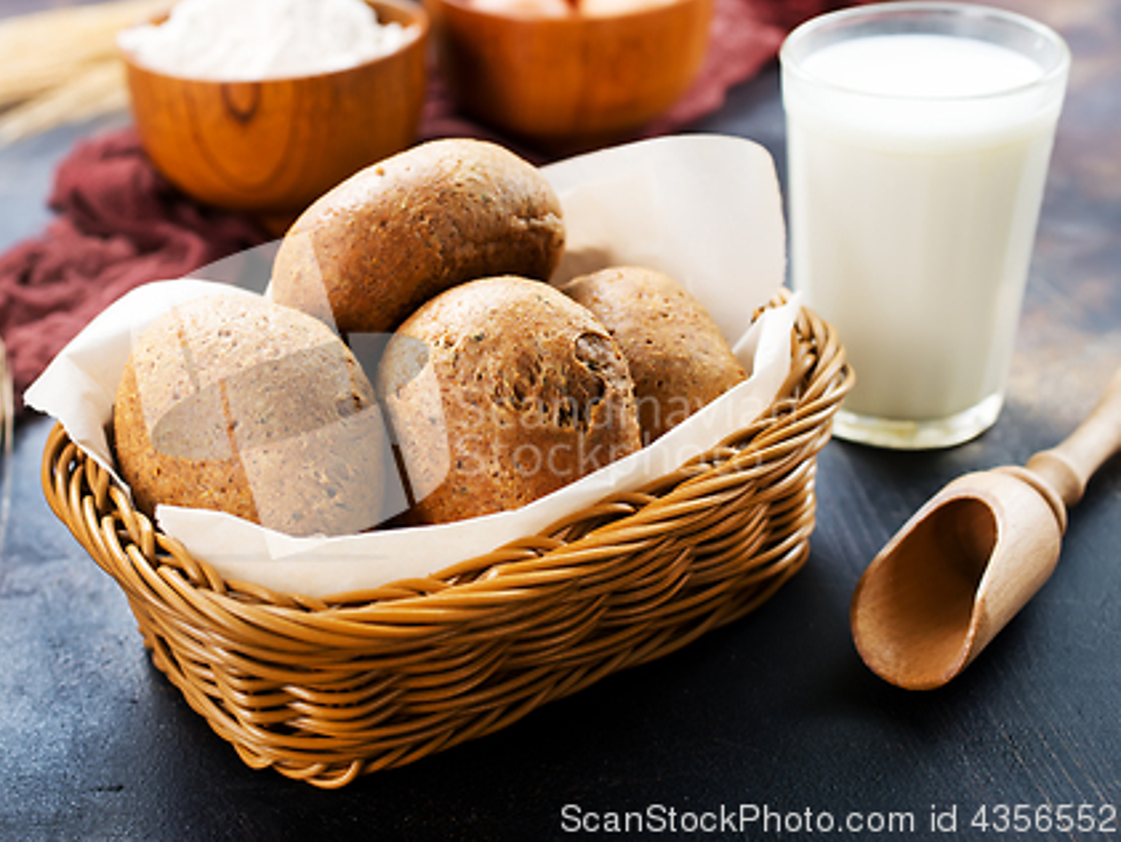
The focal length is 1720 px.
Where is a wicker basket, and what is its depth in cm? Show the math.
Location: (475, 606)
Edge pixels: (163, 670), (810, 518)
Size in pixels = sqrt((810 - 163)^2 + (670 - 518)^2) = 665 px
Physical size: about 18.1 cm
Distance = focal length * physical size / size in pixels = 1720 * 18.1 / 665 = 46.8 cm
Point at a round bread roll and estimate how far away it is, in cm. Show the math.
Location: (419, 233)
Edge pixels: (272, 281), (552, 190)
Size in pixels = sqrt((552 - 272)^2 + (281 - 190)^2) = 294 px
Physical size: about 8.7 cm
Distance = focal length * physical size / size in pixels = 1720 * 8.7 / 294 = 50.9 cm
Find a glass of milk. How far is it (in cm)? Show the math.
Location: (919, 201)
Edge pixels: (914, 446), (925, 3)
Size in pixels = sqrt((925 - 914)^2 + (446 - 3)^2) = 443 px
Physical size: about 14.6 cm
Distance = focal length * physical size / size in pixels = 1720 * 14.6 / 443 = 56.7 cm
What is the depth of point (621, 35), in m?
0.725
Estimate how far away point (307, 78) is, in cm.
66.8
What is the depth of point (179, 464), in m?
0.481
